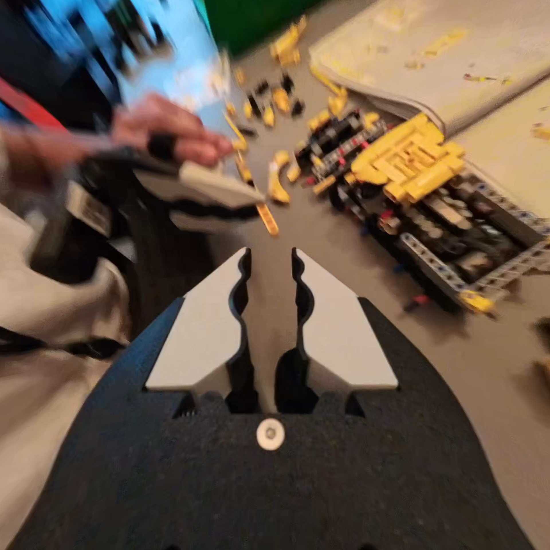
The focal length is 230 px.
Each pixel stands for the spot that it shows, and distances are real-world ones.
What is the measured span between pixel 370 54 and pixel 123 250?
49.2 cm

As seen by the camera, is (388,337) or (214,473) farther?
(388,337)

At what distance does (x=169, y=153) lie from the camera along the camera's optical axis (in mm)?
175

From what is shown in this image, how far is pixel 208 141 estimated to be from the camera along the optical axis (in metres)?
0.18

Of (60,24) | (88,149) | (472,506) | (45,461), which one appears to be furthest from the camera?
(60,24)

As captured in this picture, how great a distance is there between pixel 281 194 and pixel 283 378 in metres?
0.20

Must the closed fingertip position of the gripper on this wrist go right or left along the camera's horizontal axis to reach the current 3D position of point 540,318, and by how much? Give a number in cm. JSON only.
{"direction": "right", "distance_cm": 19.4}

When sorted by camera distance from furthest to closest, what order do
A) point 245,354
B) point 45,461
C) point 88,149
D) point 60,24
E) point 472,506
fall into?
point 60,24, point 88,149, point 45,461, point 245,354, point 472,506

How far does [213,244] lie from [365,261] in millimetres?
181

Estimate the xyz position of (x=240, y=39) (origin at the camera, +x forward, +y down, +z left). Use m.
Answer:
(0.391, -0.398, 0.058)

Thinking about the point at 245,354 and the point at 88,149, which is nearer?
the point at 245,354

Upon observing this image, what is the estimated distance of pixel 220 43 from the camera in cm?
38.5

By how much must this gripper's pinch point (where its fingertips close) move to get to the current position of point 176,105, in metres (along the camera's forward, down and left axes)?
(0.049, -0.133, 0.085)

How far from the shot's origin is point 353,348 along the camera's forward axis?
0.07 m

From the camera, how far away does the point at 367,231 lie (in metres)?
0.23

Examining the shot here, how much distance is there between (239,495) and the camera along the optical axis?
4.1 cm

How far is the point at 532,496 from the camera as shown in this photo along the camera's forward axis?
0.14m

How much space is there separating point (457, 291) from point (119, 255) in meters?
0.49

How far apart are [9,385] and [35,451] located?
0.06 metres

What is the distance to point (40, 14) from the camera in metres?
1.42

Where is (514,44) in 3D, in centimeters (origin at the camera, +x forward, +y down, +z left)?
(23.5, -23.4, -24.4)

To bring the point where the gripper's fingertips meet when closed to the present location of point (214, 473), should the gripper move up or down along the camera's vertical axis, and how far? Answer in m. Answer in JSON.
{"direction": "down", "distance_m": 0.053}

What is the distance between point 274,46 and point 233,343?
0.52 m

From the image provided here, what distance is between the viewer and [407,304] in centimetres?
19.1

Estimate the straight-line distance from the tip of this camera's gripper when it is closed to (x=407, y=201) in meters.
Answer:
0.12

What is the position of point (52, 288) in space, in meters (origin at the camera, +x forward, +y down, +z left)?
(0.245, 0.014, 0.237)

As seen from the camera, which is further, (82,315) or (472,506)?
(82,315)
